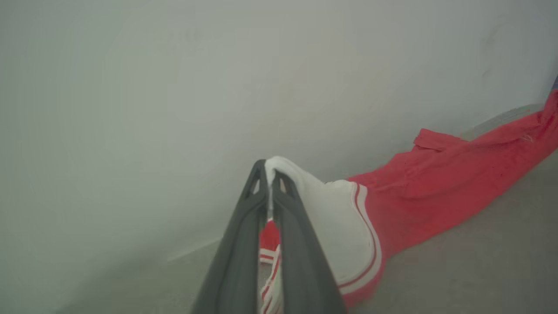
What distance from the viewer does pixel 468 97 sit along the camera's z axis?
1.744 feet

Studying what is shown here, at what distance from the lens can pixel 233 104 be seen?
0.39 m

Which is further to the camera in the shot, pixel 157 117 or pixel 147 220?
pixel 147 220

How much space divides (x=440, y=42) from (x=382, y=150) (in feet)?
0.86

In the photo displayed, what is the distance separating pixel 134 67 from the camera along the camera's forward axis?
325mm

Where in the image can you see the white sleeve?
(331, 218)

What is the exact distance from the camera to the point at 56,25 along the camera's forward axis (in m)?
0.28

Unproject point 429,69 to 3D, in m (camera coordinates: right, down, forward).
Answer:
(0.336, -0.180, 0.463)

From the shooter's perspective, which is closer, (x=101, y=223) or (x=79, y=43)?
(x=79, y=43)

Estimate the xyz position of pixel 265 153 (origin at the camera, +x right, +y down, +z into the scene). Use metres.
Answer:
(-0.027, 0.007, 0.451)

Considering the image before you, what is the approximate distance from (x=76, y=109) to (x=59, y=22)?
12.7 centimetres

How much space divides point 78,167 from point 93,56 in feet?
0.67

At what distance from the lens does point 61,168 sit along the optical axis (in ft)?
1.20

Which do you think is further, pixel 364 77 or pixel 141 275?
pixel 364 77

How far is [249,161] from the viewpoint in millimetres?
451

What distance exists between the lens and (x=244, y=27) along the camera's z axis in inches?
13.34

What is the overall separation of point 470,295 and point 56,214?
2.158 ft

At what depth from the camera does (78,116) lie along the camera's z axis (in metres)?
0.34
